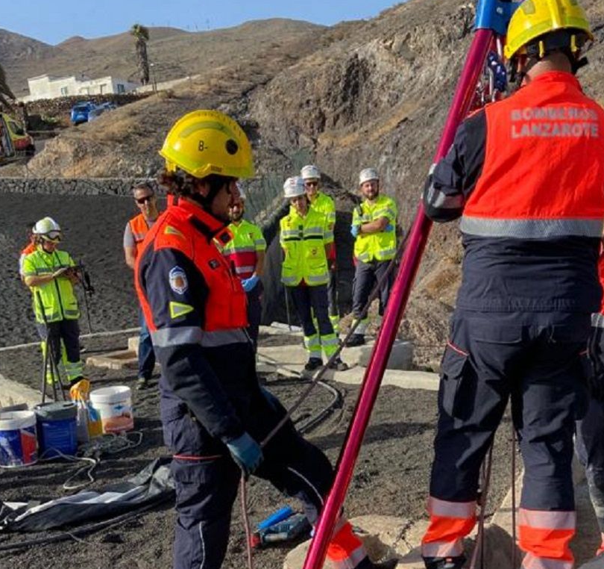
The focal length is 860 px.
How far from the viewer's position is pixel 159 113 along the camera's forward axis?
40860mm

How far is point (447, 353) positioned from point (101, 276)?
16131mm

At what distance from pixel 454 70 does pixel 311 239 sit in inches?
1011

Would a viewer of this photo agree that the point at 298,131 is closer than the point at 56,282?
No

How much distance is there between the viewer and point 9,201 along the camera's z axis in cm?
3162

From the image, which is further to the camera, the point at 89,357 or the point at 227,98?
the point at 227,98

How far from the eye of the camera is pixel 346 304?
19521 mm

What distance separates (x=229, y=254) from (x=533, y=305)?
592 centimetres

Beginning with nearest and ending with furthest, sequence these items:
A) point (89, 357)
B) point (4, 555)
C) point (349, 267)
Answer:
point (4, 555), point (89, 357), point (349, 267)

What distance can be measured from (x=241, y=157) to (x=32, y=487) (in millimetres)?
3912

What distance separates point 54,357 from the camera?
887 centimetres

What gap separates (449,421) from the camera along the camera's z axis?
324 centimetres

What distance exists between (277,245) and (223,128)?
712 inches

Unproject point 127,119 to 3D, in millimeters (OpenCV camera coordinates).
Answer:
(-8081, -7624, 40117)

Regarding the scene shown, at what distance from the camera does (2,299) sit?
1691 centimetres

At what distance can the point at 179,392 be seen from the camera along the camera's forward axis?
3.14 metres

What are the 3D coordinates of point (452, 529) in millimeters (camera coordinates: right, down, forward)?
(575, 938, 3278)

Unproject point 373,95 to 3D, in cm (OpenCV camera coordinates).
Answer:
(302, -801, 3679)

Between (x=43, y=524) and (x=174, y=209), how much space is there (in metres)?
2.85

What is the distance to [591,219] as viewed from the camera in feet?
9.75

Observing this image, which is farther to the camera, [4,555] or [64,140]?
[64,140]

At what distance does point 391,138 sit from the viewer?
31.6m

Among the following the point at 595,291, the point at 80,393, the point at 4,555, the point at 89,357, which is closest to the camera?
the point at 595,291
